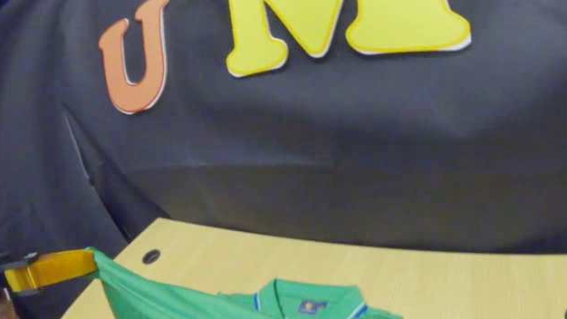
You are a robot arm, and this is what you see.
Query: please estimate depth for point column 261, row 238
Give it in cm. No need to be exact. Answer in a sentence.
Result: In camera coordinates, point column 261, row 238 has a depth of 58 cm.
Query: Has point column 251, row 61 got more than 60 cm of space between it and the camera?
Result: Nope
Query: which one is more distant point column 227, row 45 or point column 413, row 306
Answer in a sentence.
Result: From the camera's viewpoint, the farther of point column 227, row 45 and point column 413, row 306 is point column 227, row 45.
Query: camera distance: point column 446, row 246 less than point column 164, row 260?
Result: Yep
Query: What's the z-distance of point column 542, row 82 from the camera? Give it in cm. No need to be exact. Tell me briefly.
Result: The depth of point column 542, row 82 is 22 cm.
